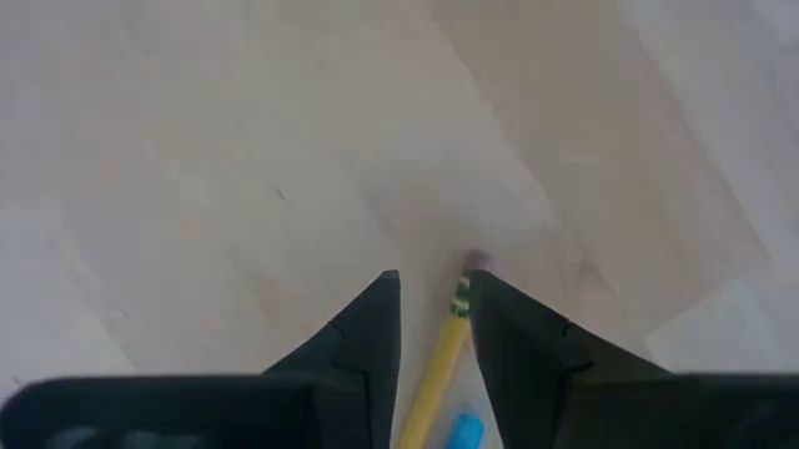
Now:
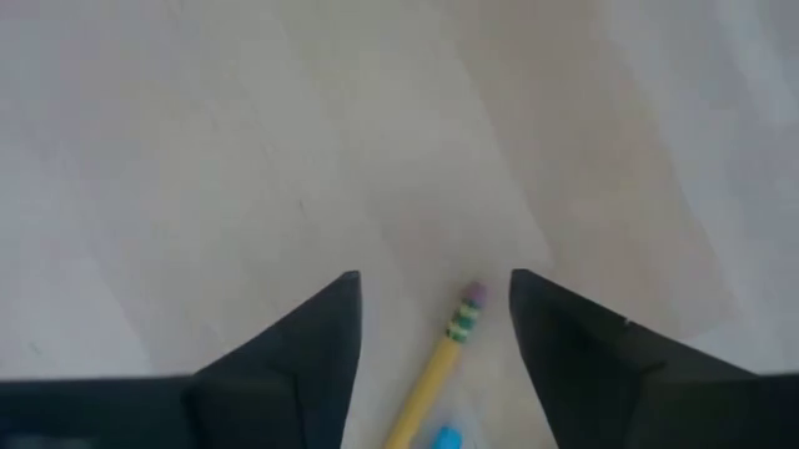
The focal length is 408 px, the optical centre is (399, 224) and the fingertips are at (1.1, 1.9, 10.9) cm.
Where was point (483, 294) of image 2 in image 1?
[486, 263]
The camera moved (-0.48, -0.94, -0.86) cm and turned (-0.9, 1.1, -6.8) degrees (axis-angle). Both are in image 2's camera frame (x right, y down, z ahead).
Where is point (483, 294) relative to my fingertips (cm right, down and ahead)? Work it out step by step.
Same point in image 1: (486, 263)
Lens distortion: small
Without the rotation = (486, 263) rotated by (0.9, -1.1, 6.8) degrees = (473, 266)
Shift in y = 266 − 294 = -28 px
Pixels from centre = 266 − 224 = 42 px
Depth = (focal length × move down − pixels from centre × move ahead) ÷ shift = (408 × (-0.94) − 42 × (-0.86)) ÷ (-28) = (-383.52 − (-36.12)) ÷ (-28) = -347.4 ÷ (-28) = 12.4 cm
Right of the camera = (x − centre x) × depth ÷ focal length = (483 − 399) × 12.4 ÷ 408 = 2.6 cm
Down from the camera = (y − centre y) × depth ÷ focal length = (294 − 224) × 12.4 ÷ 408 = 2.1 cm
From the fingertips = (right, down, depth) − fingertips = (2.6, 2.1, 12.4) − (1.1, 1.9, 10.9) = (1.5, 0.2, 1.5) cm
Between the fingers? maybe
